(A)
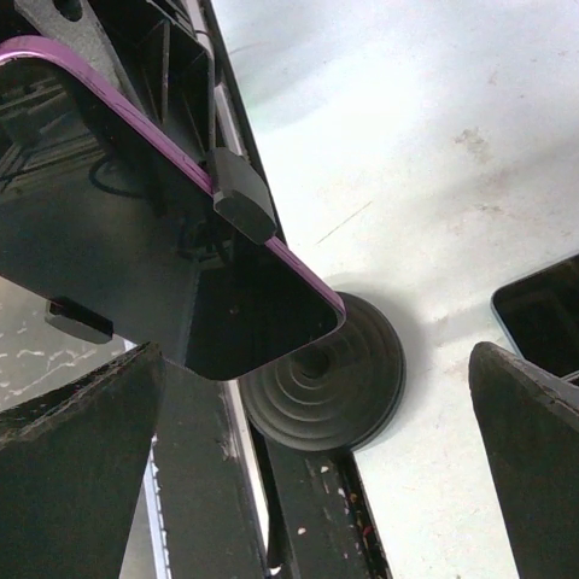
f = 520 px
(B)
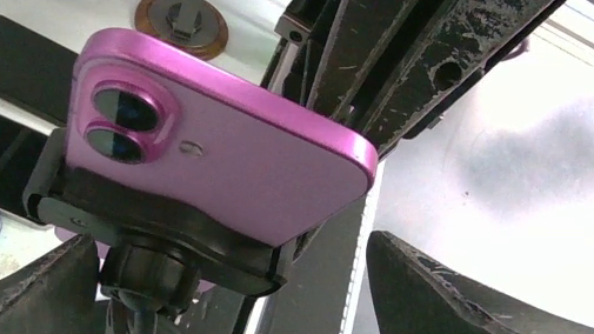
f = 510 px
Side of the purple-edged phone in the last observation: left.
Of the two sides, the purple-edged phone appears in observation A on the left.
